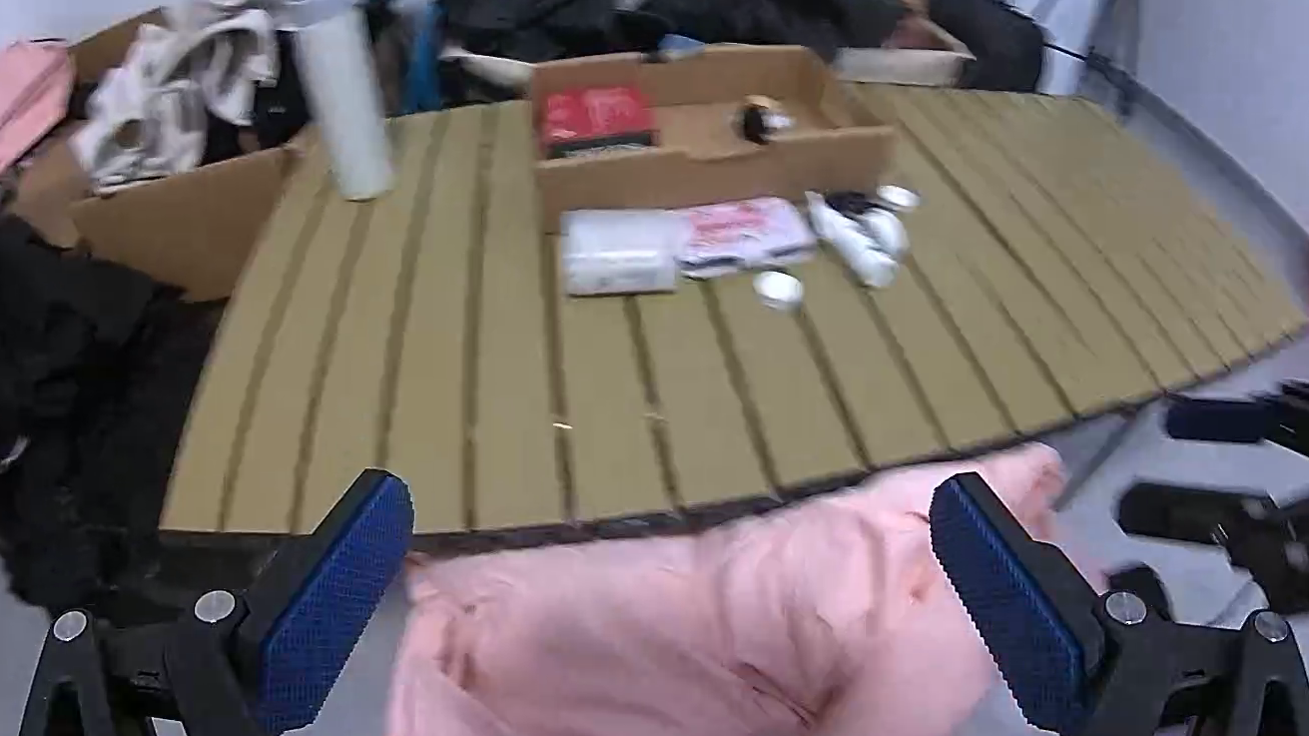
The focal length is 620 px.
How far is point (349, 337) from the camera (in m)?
0.421
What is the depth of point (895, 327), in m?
0.438
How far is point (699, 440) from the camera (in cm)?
36.7
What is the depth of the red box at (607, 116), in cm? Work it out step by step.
True size ≈ 11.0 cm
Edges: (540, 126), (652, 111)
Size in the image = sqrt((652 - 540)^2 + (126 - 111)^2) = 113 px
Depth = focal length * true size / size in the image = 620 * 11.0 / 113 = 60.4 cm
